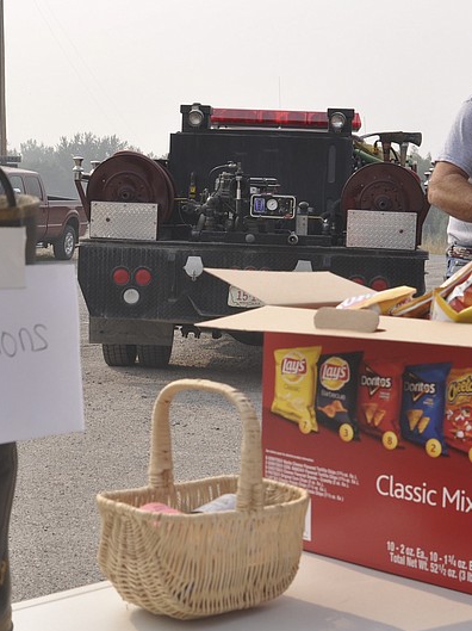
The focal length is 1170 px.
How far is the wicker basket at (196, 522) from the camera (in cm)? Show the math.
Edges: (201, 379), (201, 619)
True span ≈ 26.3 cm
Apparent span = 619 - 379 = 240 px
Depth = focal length · true span / apparent span = 1170 · 26.3 / 240 = 128.2 cm
